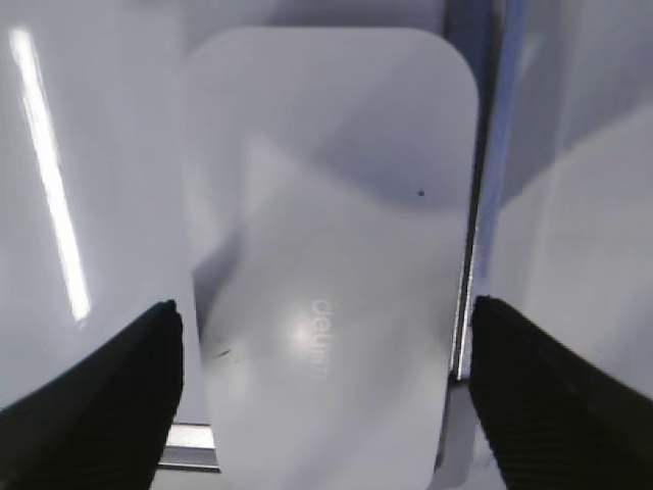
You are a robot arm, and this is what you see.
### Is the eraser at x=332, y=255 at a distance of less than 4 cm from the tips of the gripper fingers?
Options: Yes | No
Yes

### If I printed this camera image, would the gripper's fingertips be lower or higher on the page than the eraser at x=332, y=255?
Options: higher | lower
lower

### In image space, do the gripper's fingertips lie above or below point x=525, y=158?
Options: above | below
below

